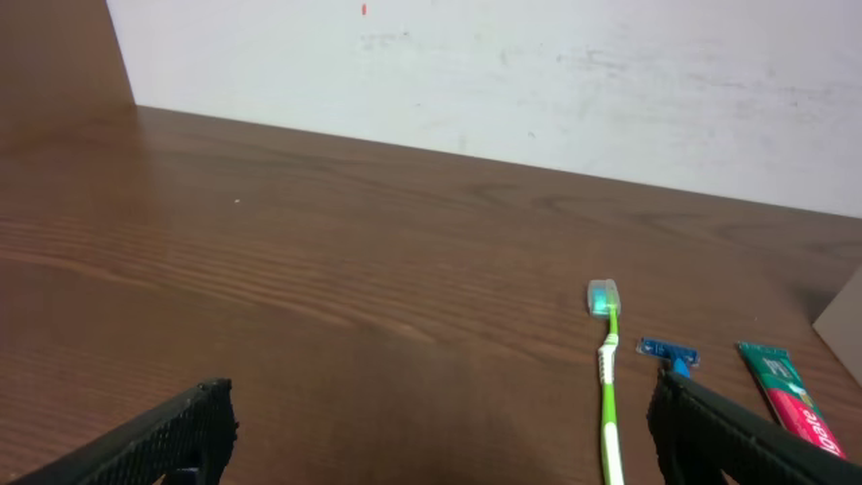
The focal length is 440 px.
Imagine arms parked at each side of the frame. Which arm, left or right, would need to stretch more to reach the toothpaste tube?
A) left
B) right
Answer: A)
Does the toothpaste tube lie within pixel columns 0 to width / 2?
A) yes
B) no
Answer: B)
